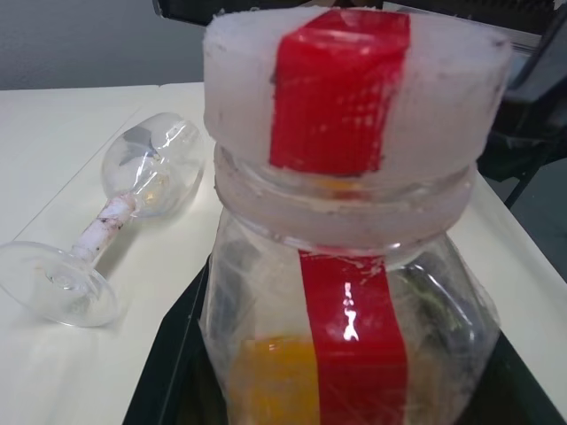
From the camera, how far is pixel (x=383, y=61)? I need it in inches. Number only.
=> 3.0
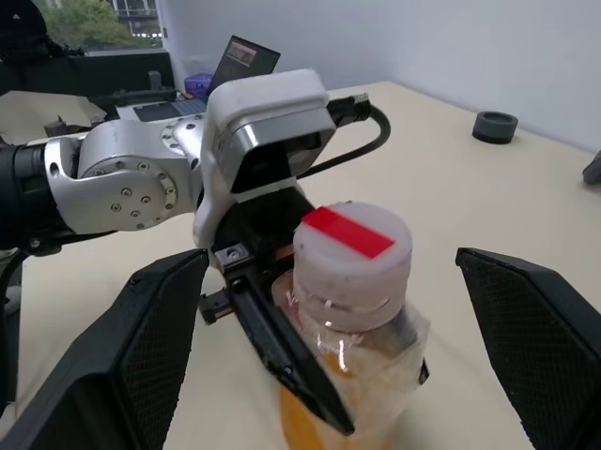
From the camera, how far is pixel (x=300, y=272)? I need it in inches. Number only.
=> 4.8
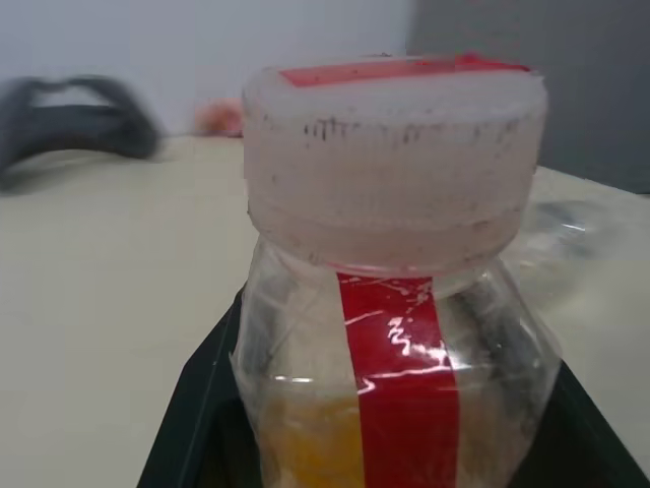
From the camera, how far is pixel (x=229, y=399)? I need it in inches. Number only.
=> 2.4
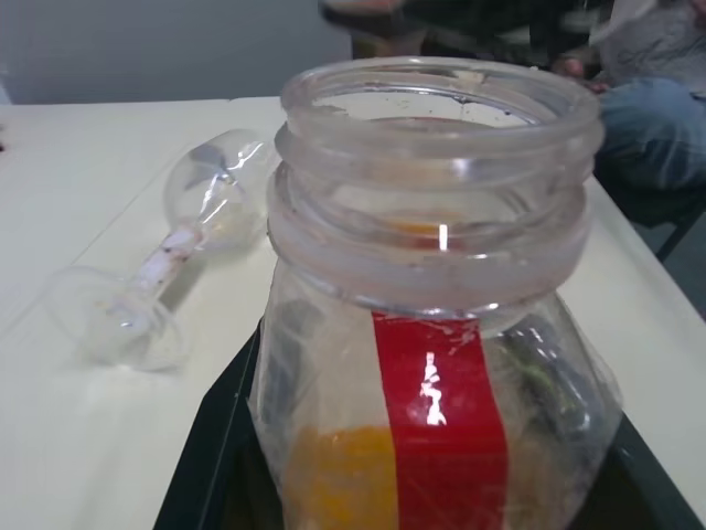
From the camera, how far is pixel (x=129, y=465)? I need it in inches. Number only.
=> 7.9
